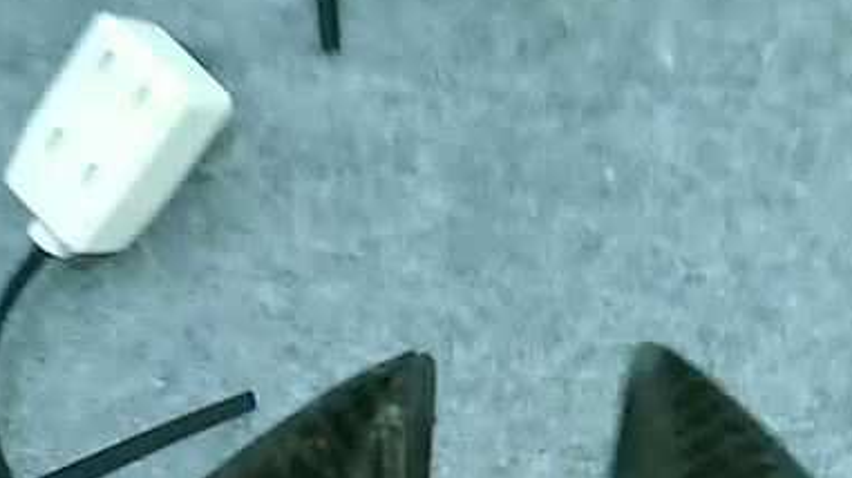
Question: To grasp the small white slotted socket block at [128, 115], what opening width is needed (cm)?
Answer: 3.4cm

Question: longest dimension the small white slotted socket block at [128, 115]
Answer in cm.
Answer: 5.8cm

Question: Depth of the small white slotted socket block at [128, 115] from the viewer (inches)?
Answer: 8.7in

